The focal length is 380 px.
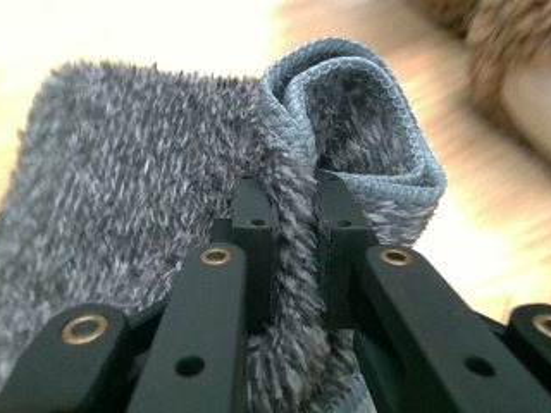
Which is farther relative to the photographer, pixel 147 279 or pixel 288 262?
pixel 147 279

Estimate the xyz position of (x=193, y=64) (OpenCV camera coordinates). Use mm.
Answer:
(-46, -80, 209)

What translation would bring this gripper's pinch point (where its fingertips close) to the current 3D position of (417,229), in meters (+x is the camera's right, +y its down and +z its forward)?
(0.044, 0.012, 0.011)

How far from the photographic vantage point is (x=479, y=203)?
6.11 inches

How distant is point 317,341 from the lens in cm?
8.5

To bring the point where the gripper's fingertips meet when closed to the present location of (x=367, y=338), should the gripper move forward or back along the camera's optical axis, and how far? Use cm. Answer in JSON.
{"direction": "back", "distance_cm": 2.9}

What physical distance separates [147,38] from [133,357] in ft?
0.700

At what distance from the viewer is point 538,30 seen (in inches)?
5.56

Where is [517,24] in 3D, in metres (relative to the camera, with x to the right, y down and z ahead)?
(0.094, -0.071, 0.148)

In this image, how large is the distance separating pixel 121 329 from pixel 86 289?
2.96 inches

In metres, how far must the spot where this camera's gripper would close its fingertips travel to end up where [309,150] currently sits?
0.015

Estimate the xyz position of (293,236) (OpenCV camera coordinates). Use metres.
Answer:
(0.004, 0.008, 0.094)

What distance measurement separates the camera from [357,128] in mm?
141

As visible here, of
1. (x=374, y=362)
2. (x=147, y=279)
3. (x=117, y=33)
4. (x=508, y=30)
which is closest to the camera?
(x=374, y=362)

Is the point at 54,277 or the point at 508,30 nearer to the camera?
the point at 54,277

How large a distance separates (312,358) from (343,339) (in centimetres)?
1.2

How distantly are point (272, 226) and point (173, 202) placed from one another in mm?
70

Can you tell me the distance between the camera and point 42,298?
0.121 metres

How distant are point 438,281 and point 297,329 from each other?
0.033m

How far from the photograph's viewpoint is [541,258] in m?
0.141

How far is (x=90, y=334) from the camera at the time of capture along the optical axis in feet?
0.197

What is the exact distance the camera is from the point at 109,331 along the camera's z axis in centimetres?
5.9

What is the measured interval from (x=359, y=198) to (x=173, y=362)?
80 mm

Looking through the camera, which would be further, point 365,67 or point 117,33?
point 117,33

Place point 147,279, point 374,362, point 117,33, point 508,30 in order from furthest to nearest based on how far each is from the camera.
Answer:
1. point 117,33
2. point 508,30
3. point 147,279
4. point 374,362

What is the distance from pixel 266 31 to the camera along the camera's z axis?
8.72 inches

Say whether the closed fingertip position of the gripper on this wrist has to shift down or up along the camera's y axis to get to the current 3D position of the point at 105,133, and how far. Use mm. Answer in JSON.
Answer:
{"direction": "up", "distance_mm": 29}
